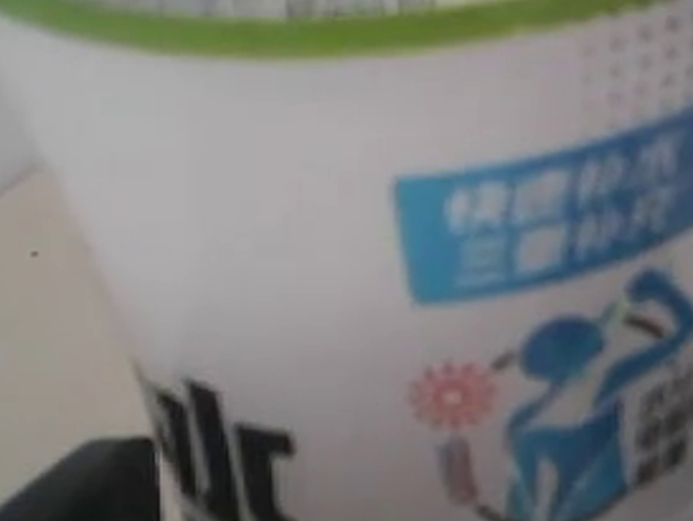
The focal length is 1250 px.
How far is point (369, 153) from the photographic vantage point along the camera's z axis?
0.083 meters

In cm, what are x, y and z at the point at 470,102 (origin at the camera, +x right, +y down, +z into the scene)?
(0.8, -1.0, 8.0)

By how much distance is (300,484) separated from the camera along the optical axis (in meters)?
0.105

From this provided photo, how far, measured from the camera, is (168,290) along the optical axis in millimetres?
100

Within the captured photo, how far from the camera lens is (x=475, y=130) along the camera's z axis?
81 mm

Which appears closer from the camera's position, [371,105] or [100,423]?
[371,105]

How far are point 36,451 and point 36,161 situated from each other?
0.388ft

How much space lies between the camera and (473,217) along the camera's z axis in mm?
84

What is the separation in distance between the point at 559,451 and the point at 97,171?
0.042 m

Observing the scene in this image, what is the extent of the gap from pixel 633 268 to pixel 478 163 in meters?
0.017

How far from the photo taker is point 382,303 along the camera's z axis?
91 millimetres

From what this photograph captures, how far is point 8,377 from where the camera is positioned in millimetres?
280

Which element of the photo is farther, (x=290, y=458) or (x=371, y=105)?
(x=290, y=458)

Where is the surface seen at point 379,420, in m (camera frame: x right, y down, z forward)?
(0.003, 0.012, 0.098)

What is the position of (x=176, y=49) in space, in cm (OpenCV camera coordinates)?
(-1.1, -1.4, 8.4)

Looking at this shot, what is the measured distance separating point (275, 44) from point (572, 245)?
0.025 metres

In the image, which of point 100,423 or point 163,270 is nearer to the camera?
point 163,270

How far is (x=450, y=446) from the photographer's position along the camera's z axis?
99 mm

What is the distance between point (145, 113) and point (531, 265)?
0.095ft

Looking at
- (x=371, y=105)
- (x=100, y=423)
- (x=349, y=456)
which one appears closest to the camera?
(x=371, y=105)

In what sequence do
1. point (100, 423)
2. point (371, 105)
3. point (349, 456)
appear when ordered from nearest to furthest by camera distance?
point (371, 105), point (349, 456), point (100, 423)

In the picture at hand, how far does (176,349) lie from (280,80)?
0.031 meters

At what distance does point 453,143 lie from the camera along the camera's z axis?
8.1 centimetres
